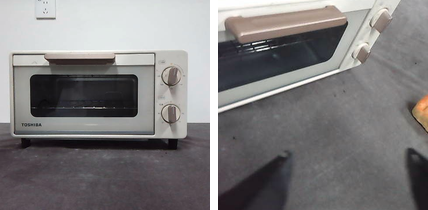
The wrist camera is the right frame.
deeper object, the surface at <252, 47> vs the surface at <354, 103>:
The surface at <354, 103>.
the surface at <329, 47> z distance from camera:
422 mm.
the surface at <221, 141> z distance from camera:
385 mm.
